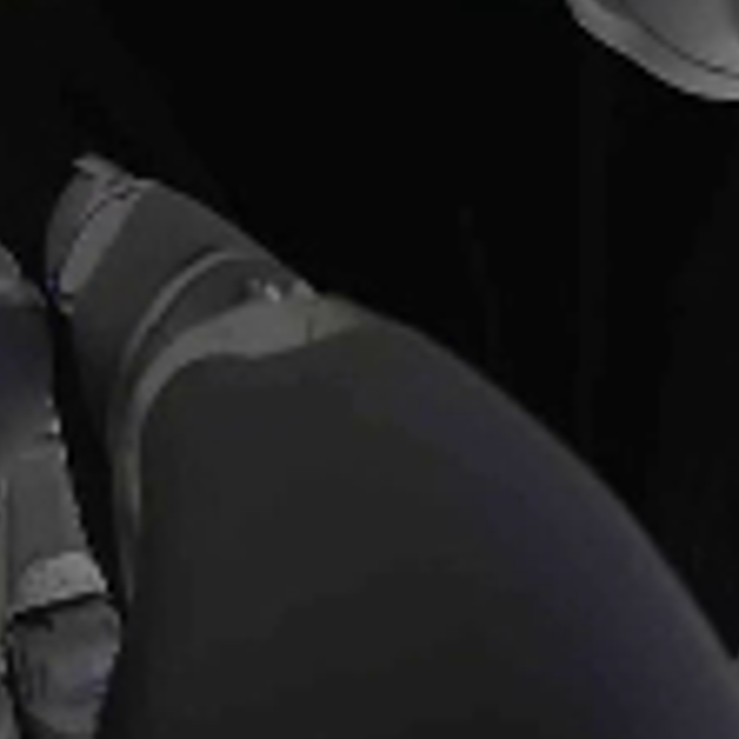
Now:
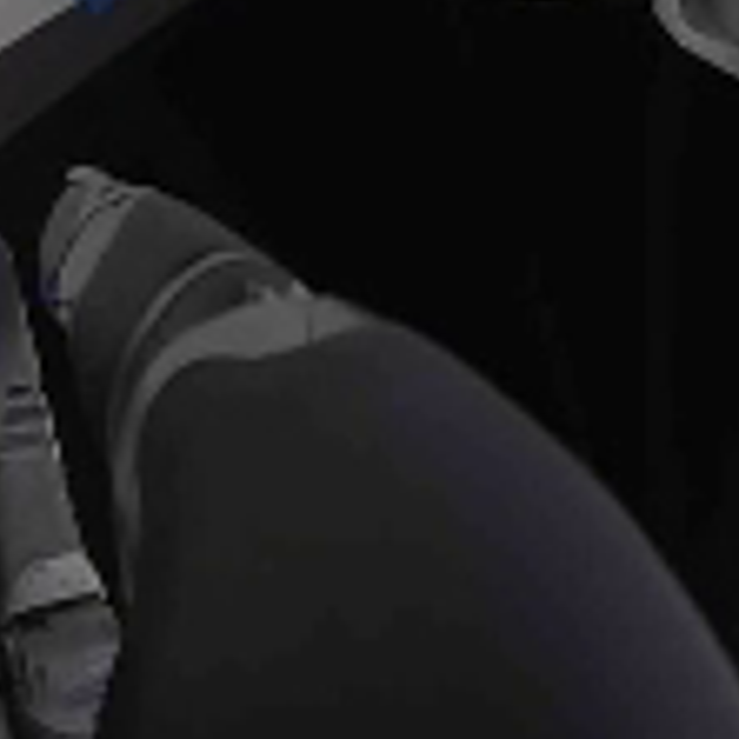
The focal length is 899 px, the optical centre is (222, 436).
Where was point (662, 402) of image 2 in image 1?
[585, 345]
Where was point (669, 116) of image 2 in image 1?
[605, 58]
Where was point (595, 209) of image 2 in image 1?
[527, 145]
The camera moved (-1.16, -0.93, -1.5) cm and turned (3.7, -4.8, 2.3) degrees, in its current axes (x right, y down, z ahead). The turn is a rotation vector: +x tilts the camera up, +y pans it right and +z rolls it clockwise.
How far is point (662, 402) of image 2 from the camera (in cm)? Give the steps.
Same point in image 1: (585, 345)
Lens distortion: too large to triangulate
Estimated depth ≈ 96.7 cm
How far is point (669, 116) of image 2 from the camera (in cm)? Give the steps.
Same point in image 1: (605, 58)
Lens distortion: too large to triangulate
Estimated depth ≈ 89.1 cm
